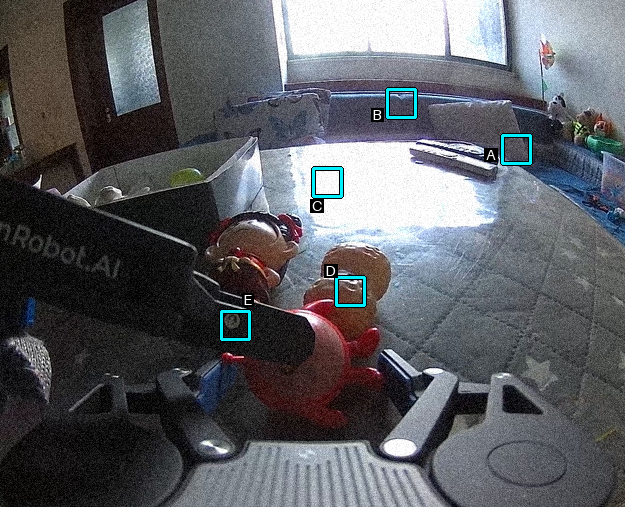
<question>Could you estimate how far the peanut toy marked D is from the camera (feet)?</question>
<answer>0.5</answer>
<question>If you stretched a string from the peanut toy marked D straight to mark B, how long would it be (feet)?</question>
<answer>6.2</answer>
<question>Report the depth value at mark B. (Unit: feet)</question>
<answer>5.7</answer>
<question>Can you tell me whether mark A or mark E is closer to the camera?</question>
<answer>mark E</answer>
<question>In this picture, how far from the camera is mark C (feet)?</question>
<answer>1.4</answer>
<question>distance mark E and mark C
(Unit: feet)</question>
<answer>1.2</answer>
